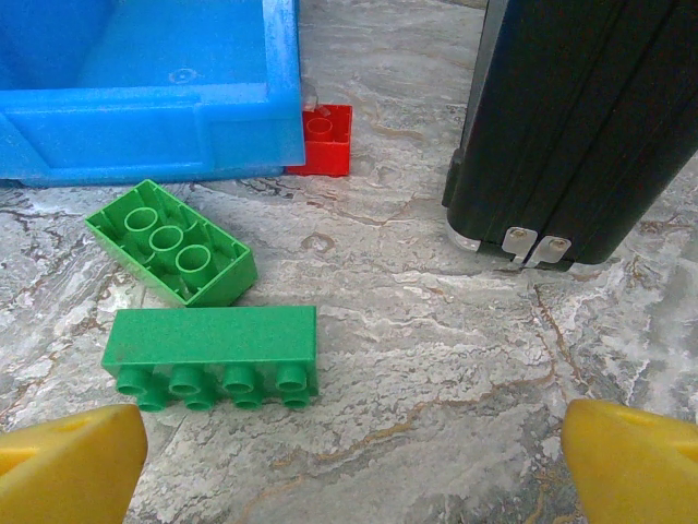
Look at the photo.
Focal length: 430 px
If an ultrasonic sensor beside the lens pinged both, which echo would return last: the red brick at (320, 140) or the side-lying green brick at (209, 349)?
The red brick
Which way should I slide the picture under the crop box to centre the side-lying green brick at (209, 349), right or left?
Right
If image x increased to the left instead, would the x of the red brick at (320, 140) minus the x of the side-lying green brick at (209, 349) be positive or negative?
Negative
